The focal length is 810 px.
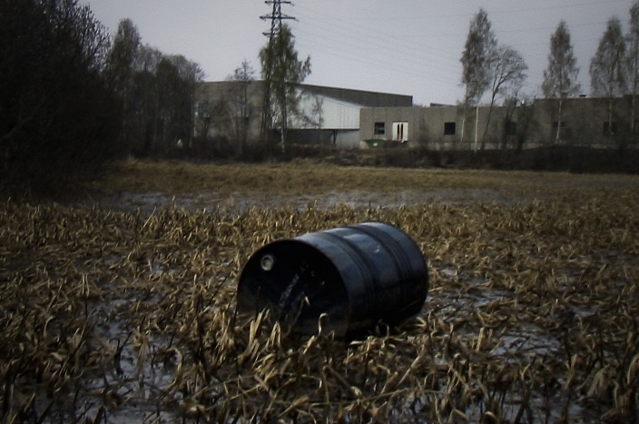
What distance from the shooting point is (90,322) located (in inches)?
221

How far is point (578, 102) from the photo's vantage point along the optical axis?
63.3 meters

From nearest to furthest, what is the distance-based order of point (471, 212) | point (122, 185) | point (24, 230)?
point (24, 230), point (471, 212), point (122, 185)

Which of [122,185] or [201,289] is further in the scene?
[122,185]

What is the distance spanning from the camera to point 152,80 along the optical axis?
61549 millimetres

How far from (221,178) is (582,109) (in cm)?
4293

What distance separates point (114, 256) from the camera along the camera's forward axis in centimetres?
957

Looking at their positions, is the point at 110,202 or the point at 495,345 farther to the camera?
the point at 110,202

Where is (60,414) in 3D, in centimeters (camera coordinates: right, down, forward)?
(-132, 103, 411)

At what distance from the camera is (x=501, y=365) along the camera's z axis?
492 centimetres

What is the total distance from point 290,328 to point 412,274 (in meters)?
1.17

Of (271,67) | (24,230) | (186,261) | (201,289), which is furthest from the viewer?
(271,67)

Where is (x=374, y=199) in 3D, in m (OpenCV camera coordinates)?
(1.46, -0.34, 21.47)

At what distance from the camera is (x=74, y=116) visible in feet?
65.8

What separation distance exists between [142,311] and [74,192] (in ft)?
49.5

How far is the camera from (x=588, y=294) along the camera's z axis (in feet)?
25.4

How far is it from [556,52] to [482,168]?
662 inches

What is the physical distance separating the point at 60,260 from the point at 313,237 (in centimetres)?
453

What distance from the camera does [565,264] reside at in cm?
961

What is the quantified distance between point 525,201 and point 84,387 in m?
19.1

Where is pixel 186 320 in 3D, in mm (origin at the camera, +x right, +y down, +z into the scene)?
(-934, 765, 5666)

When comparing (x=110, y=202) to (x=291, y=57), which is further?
(x=291, y=57)

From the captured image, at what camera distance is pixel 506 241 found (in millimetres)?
11672
